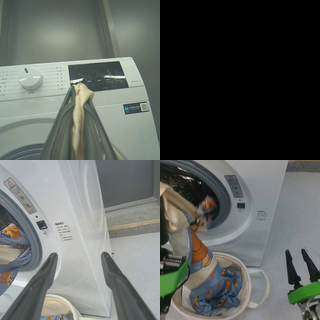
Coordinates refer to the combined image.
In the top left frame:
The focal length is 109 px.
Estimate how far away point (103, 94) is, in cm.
25.2
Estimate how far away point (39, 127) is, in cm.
23.2
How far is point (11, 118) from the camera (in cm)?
21.9
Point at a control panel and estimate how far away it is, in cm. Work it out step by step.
Pixel: (94, 75)
Endpoints: (69, 79), (124, 74)
Size in the image = √((124 − 69)² + (79 − 74)²) = 55 px
Real size ≈ 13.5 cm
Distance from the camera = focal length × real size / size in the image = 109 × 13.5 / 55 = 26.8 cm
